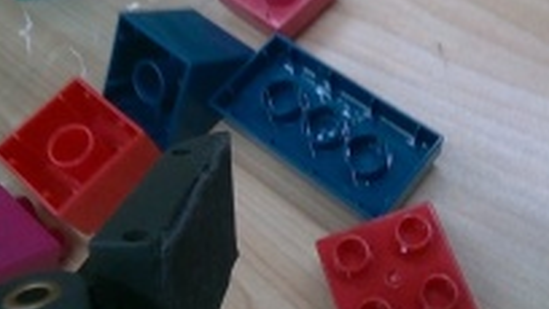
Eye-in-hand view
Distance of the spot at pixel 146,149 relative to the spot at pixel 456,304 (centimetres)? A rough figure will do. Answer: 9 cm
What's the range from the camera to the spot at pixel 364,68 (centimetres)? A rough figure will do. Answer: 19 cm
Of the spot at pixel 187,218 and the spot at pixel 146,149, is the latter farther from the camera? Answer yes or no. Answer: yes
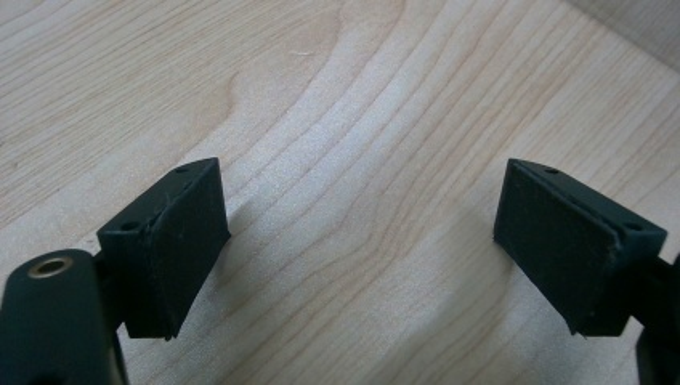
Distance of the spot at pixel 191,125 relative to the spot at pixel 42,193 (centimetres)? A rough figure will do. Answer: 5 cm
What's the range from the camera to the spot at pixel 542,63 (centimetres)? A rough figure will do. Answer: 13 cm
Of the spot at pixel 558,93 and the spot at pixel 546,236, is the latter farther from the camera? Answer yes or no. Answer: no
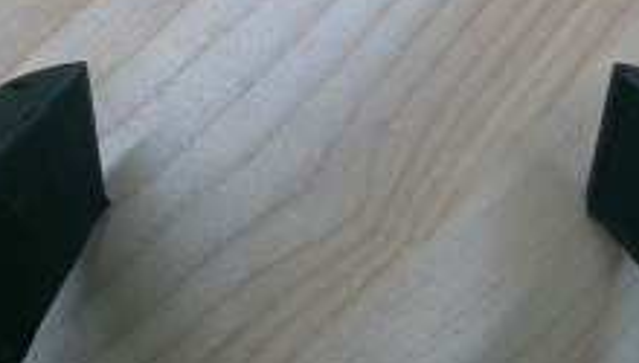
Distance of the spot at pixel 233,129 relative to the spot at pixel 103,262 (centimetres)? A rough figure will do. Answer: 3 cm
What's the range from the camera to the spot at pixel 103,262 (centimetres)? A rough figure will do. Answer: 10 cm
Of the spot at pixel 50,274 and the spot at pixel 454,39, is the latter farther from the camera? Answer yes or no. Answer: yes
